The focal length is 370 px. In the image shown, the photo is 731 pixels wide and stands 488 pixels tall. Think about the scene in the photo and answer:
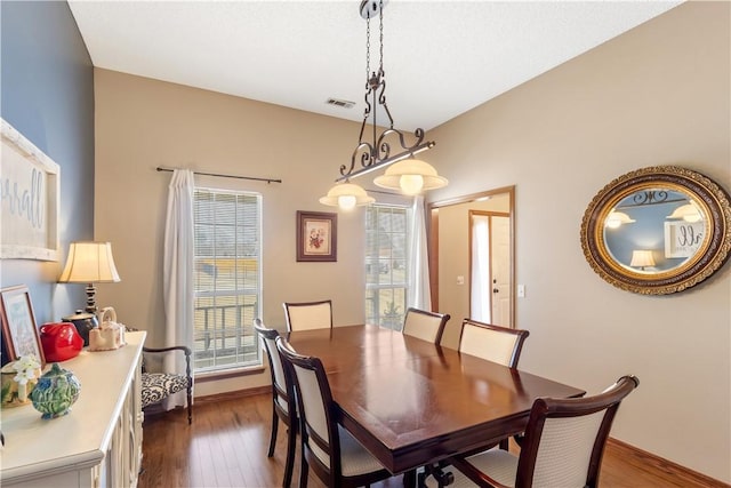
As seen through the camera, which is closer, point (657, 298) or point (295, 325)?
point (657, 298)

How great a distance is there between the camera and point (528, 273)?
134 inches

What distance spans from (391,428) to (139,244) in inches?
118

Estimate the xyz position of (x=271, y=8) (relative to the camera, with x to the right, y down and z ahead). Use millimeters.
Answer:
(-619, -1546, 2406)

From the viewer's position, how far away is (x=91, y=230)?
10.1 feet

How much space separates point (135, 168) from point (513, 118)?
3.59 metres

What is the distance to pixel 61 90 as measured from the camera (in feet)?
7.19

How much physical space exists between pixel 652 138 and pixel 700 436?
195cm

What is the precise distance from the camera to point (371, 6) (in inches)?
93.1

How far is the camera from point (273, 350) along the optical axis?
2.32m

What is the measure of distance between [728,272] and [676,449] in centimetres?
121

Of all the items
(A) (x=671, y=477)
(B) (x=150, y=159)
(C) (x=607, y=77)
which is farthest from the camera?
(B) (x=150, y=159)

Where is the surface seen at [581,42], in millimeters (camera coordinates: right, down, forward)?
(1662, -1544, 2812)

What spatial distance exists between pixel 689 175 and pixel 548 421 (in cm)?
210

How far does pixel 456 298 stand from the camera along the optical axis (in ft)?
16.5

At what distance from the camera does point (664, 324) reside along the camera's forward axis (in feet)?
8.12

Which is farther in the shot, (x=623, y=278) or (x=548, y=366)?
(x=548, y=366)

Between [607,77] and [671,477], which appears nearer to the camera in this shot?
[671,477]

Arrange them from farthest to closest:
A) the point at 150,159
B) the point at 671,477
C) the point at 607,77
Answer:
the point at 150,159 > the point at 607,77 > the point at 671,477

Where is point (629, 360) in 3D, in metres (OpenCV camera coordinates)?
(1.91, 0.84, 2.64)

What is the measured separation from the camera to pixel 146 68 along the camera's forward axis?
320 cm

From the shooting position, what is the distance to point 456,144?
433 centimetres

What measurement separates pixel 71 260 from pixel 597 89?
3841 millimetres
